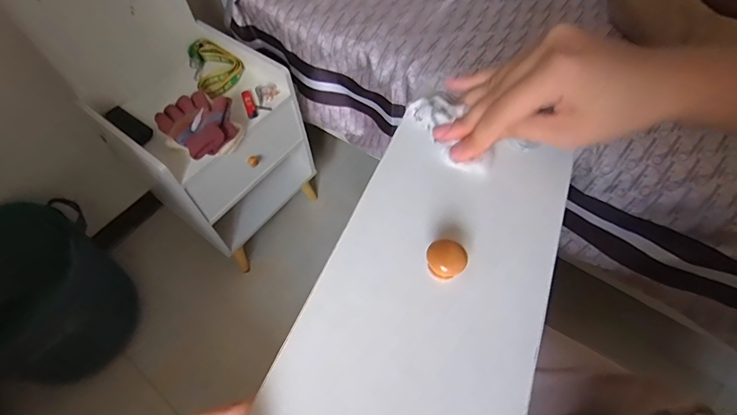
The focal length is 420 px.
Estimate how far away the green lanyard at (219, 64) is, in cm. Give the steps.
Edge pixels: (187, 49), (237, 83)
Real size ≈ 13.6 cm
Apparent size = √((237 - 187)² + (83 - 49)²) = 60 px
Distance = focal length × real size / apparent size = 420 × 13.6 / 60 = 95.2 cm
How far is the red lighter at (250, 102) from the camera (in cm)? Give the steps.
Edge pixels: (245, 90), (254, 118)
Real size ≈ 6.2 cm
Apparent size = √((254 - 245)² + (118 - 90)²) = 29 px
Distance = focal length × real size / apparent size = 420 × 6.2 / 29 = 89.8 cm
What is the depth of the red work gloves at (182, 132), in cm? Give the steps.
Edge pixels: (172, 141), (232, 99)
Real size ≈ 14.2 cm
Apparent size = √((232 - 172)² + (141 - 99)²) = 73 px
Distance = focal length × real size / apparent size = 420 × 14.2 / 73 = 81.7 cm
